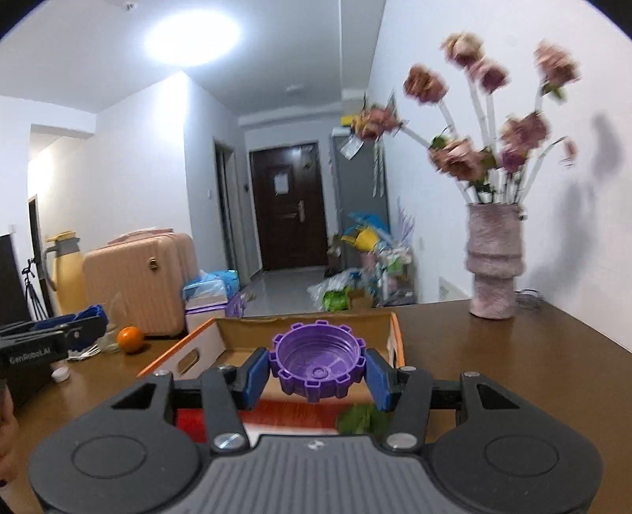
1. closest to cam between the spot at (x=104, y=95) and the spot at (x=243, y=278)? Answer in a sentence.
Comparing the spot at (x=104, y=95) with the spot at (x=243, y=278), the nearer to the camera is the spot at (x=104, y=95).
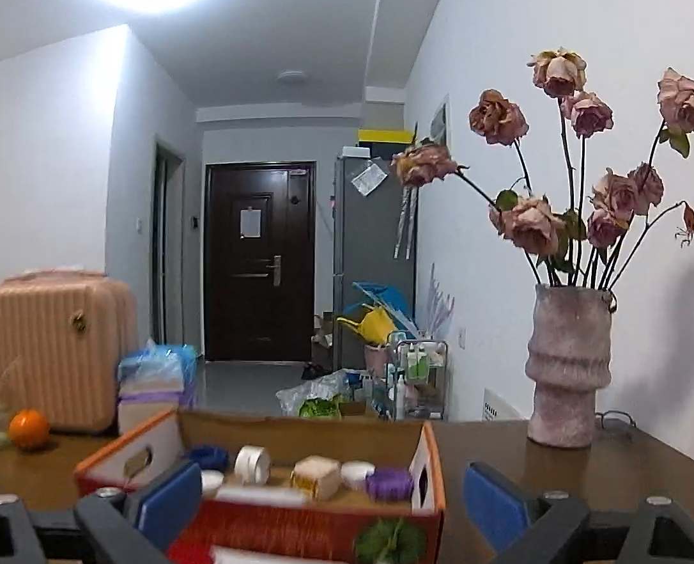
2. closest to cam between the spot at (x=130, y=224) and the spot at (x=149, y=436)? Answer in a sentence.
Comparing the spot at (x=130, y=224) with the spot at (x=149, y=436), the nearer to the camera is the spot at (x=149, y=436).
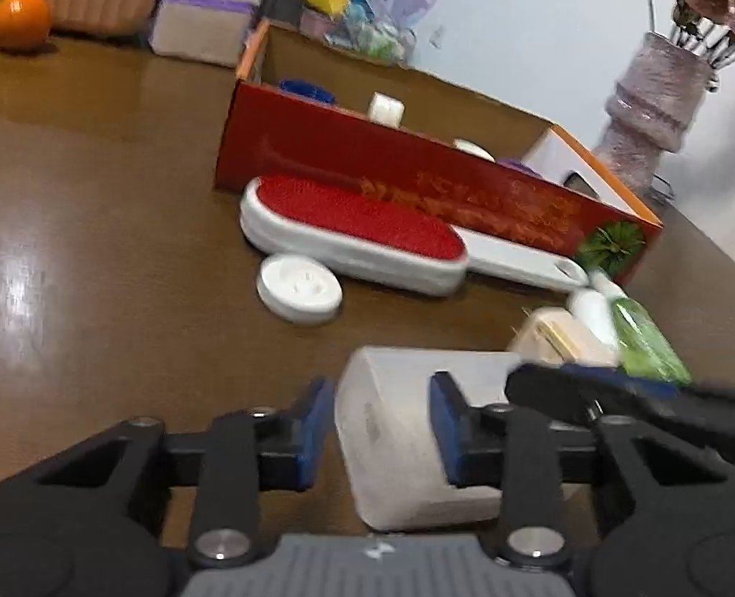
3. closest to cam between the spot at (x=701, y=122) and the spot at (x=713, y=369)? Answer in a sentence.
Comparing the spot at (x=701, y=122) with the spot at (x=713, y=369), the nearer to the camera is the spot at (x=713, y=369).
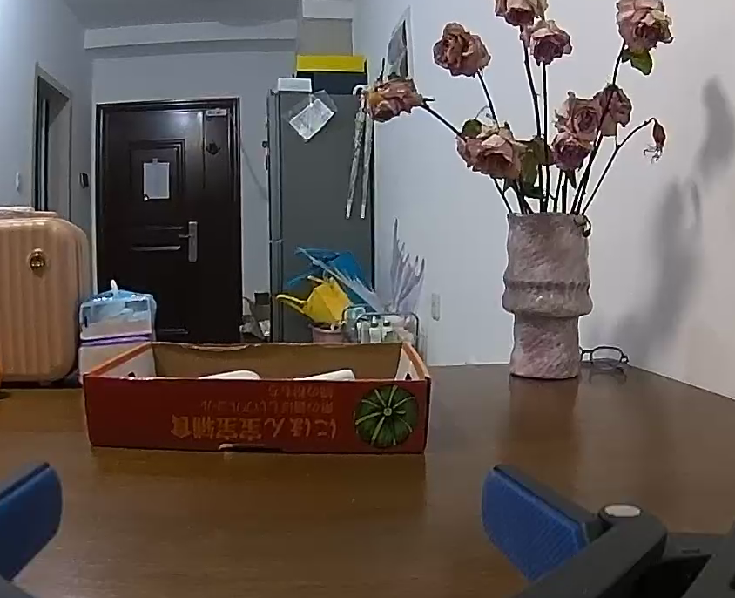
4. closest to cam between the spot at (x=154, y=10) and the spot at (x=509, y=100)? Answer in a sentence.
Comparing the spot at (x=154, y=10) with the spot at (x=509, y=100), the nearer to the camera is the spot at (x=509, y=100).
